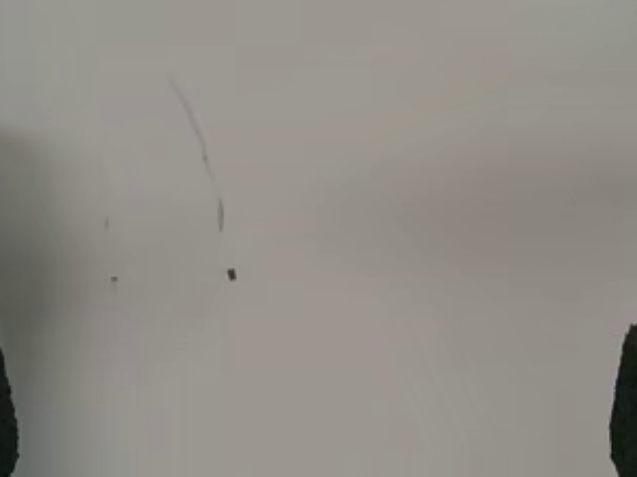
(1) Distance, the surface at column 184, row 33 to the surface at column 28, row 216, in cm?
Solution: 14.2
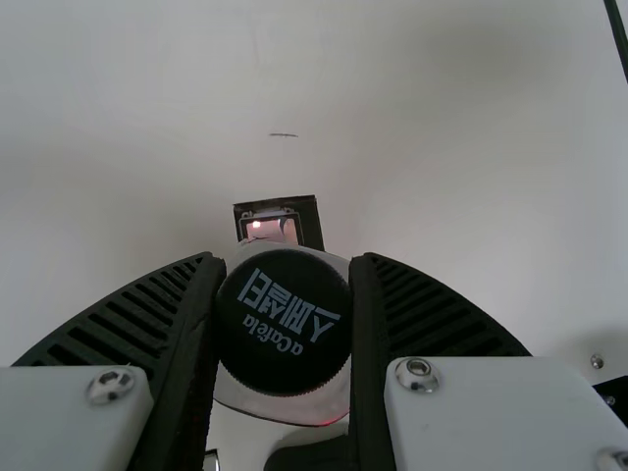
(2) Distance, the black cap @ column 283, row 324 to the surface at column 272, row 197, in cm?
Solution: 23.5
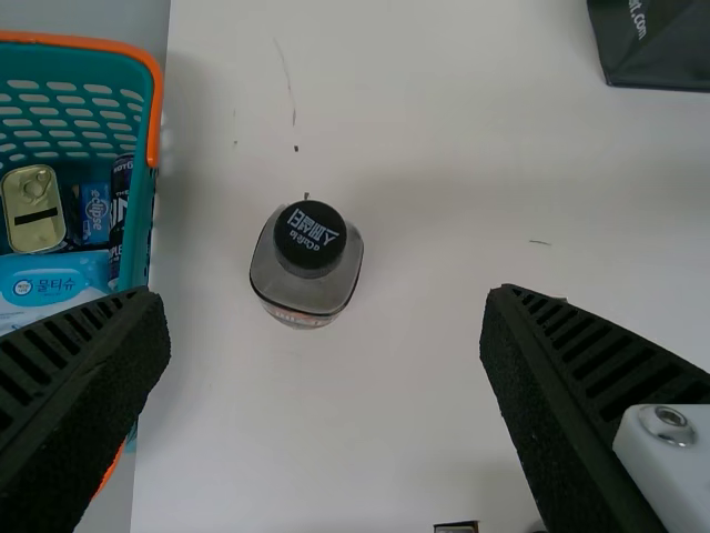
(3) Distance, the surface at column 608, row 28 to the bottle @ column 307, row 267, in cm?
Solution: 49.1
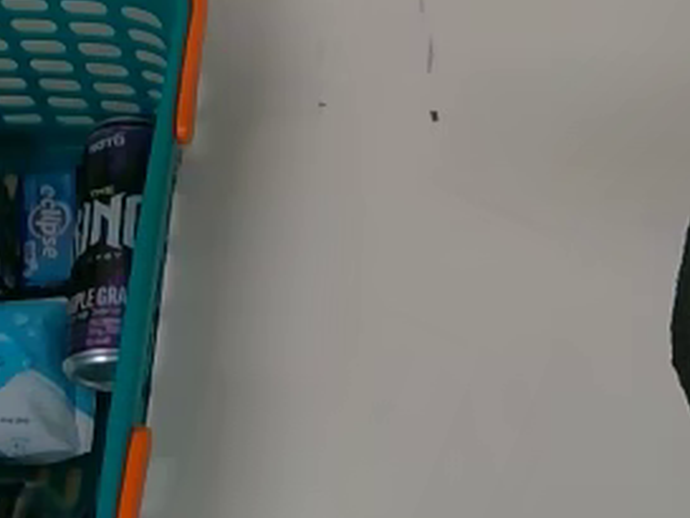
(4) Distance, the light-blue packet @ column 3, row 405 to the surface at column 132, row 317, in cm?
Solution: 19.0
